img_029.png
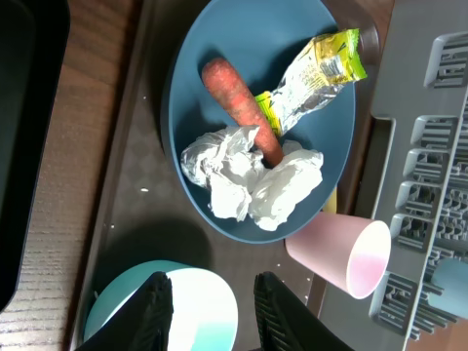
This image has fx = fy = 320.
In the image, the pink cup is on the right.
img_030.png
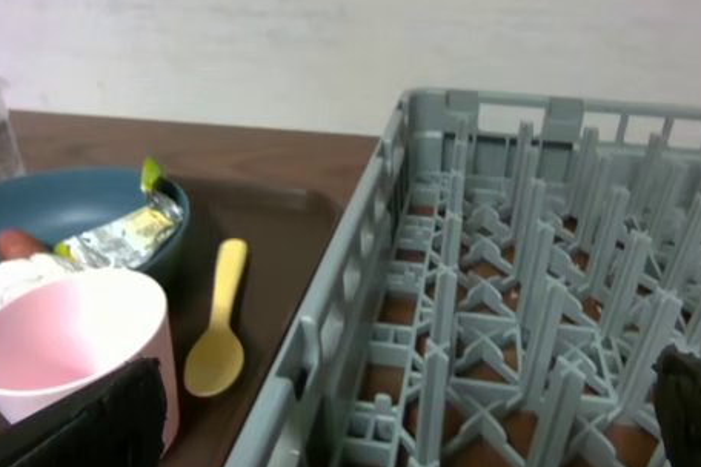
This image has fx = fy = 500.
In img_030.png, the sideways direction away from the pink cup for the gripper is right.
